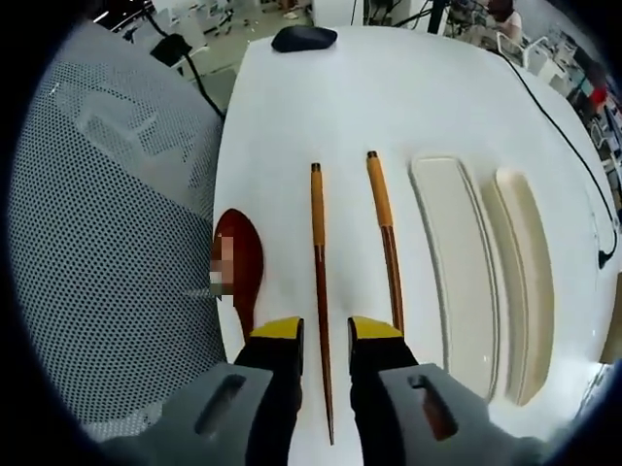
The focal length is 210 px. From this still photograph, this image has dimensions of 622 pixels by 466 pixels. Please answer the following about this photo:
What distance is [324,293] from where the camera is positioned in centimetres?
13.1

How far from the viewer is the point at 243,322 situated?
12.3 centimetres

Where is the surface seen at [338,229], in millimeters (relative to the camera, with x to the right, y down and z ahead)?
(11, 2, 143)

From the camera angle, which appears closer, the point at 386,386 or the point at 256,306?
the point at 386,386

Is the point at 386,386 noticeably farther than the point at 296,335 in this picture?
No

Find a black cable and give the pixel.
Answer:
(581,159)

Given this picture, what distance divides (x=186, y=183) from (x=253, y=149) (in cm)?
6.9

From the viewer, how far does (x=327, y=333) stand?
124 mm

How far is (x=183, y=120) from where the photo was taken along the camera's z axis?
143 millimetres

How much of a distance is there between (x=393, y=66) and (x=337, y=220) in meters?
0.224

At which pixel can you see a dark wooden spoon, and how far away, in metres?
(249,254), 0.130 metres

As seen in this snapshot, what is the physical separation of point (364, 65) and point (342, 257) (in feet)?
0.771

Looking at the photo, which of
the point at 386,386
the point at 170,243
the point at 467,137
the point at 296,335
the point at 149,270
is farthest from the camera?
the point at 467,137

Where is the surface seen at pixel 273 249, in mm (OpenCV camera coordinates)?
(-35, 16, 143)

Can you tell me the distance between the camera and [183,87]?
135 millimetres

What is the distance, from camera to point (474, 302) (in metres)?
0.118

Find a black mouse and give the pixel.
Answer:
(305, 40)

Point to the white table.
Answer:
(321,107)

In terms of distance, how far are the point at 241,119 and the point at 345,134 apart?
11.1 cm

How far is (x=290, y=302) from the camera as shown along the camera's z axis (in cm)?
13.2

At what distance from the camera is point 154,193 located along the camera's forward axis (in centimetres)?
11.9
